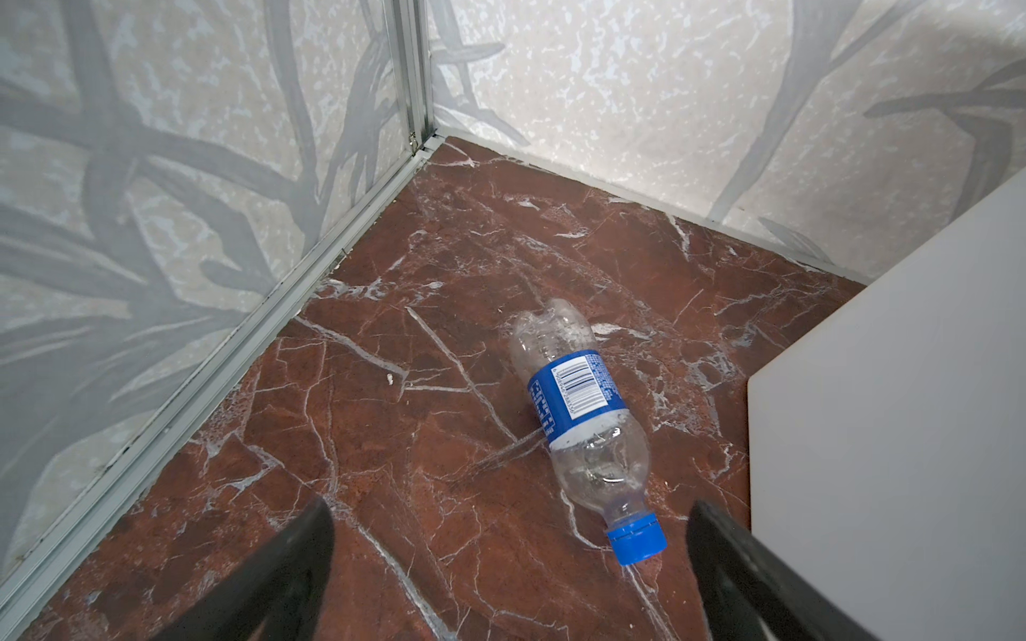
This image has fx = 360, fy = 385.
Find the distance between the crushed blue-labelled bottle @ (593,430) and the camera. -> 21.5 centimetres.
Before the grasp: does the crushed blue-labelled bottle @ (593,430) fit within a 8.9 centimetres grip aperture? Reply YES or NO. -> YES.
